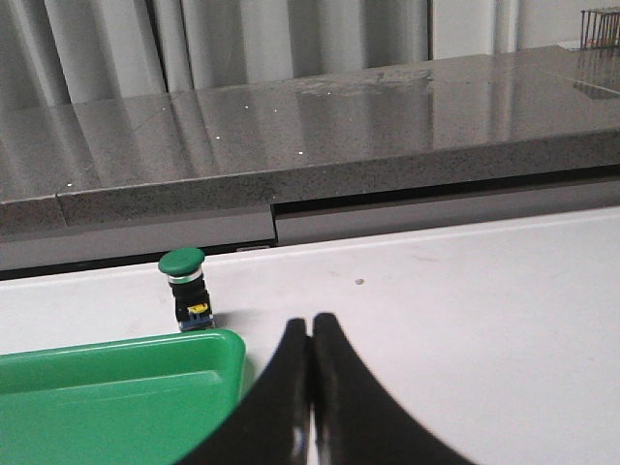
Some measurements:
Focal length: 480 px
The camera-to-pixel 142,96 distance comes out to 110.0 cm.
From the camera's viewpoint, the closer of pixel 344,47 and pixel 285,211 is pixel 285,211.
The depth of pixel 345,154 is 53.5 cm.
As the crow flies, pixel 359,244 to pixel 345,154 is 10.3 cm.
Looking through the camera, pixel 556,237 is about 51.0 cm away.
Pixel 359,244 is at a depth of 54.4 cm.
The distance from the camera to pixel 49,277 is 56.1 cm.
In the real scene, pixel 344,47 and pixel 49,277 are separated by 82.5 cm, point to point.
